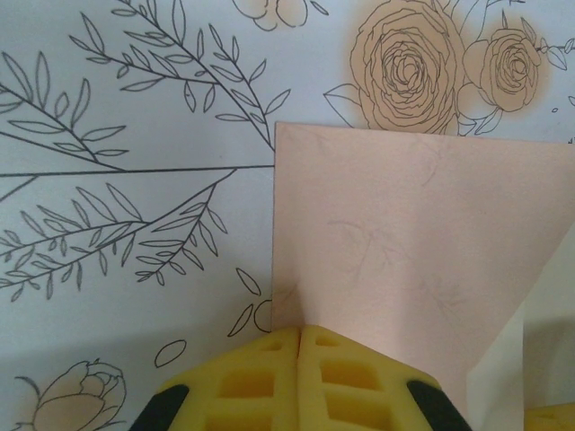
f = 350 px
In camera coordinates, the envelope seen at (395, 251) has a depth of 10.2 centimetres.
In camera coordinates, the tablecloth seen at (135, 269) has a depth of 7.8 centimetres.
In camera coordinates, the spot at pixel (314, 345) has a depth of 7.9 centimetres.
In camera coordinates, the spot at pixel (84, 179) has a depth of 7.2 centimetres.
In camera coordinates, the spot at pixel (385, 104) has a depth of 9.7 centimetres.
